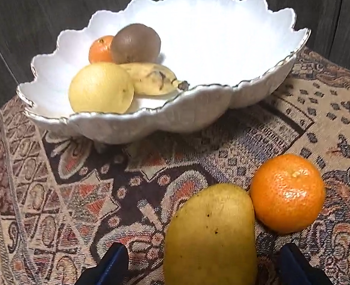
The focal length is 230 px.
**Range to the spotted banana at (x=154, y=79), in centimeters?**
approximately 19 cm

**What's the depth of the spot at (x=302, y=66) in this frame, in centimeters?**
approximately 22 cm

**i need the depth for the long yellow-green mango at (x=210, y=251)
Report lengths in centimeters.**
approximately 9 cm

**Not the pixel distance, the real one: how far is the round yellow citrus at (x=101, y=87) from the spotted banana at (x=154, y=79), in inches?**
approximately 2 in

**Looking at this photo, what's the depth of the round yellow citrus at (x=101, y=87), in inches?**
approximately 6 in

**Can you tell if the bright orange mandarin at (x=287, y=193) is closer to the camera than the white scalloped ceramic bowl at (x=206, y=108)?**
yes

